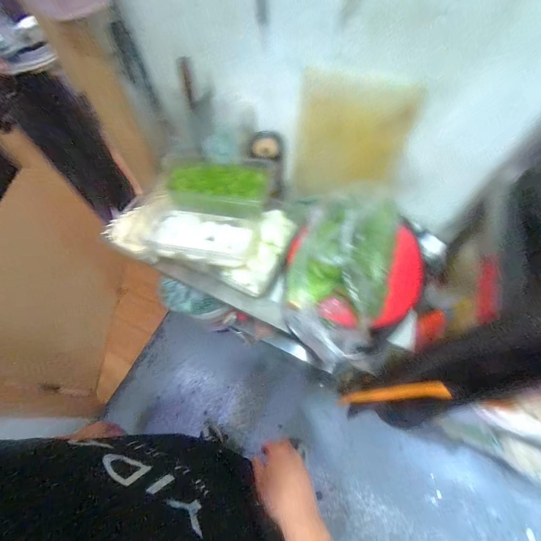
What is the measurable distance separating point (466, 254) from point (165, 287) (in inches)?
39.43

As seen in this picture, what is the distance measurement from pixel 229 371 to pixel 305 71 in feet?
4.50

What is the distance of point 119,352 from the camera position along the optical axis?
1.55 meters

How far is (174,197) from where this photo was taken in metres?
0.78

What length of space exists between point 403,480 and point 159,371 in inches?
52.47

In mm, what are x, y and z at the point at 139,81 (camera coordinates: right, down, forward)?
(-531, -766, 1061)

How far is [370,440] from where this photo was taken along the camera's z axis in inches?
48.69

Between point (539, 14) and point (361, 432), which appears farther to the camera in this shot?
point (361, 432)

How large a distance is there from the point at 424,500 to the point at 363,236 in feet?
4.42

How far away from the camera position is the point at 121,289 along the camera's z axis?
1.64 metres

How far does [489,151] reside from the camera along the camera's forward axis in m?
0.64

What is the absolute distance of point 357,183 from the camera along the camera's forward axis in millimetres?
583

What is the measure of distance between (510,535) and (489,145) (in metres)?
1.52

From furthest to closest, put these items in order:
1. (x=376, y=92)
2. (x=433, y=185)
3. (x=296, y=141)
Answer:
(x=296, y=141) → (x=433, y=185) → (x=376, y=92)

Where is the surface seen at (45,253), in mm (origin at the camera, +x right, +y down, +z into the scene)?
(-1299, -96, 1517)

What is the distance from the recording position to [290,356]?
4.457 ft

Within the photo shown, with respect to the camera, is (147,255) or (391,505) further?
(391,505)

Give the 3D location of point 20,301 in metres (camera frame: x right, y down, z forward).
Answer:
(-1.345, 0.164, 1.409)

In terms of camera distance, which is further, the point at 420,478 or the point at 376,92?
the point at 420,478

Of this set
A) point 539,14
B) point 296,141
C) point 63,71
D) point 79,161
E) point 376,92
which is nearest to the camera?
point 539,14

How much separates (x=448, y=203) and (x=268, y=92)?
64.3cm

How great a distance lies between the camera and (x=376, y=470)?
120.9cm

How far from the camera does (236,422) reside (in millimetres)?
1321
